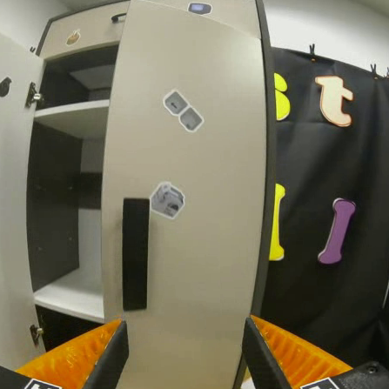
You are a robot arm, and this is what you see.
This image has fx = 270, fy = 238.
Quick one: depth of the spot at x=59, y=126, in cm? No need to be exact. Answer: Relative to the camera, the spot at x=59, y=126 sits at a depth of 56 centimeters.
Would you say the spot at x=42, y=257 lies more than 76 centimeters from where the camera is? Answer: No.
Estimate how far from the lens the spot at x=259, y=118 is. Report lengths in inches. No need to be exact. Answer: From the viewpoint of this photo, the spot at x=259, y=118 is 16 inches away.
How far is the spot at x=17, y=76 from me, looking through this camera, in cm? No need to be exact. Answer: The spot at x=17, y=76 has a depth from the camera of 39 centimeters.
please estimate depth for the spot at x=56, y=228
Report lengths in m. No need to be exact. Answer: In this image, the depth of the spot at x=56, y=228 is roughly 0.62 meters.
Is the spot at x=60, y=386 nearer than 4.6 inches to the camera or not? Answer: Yes.
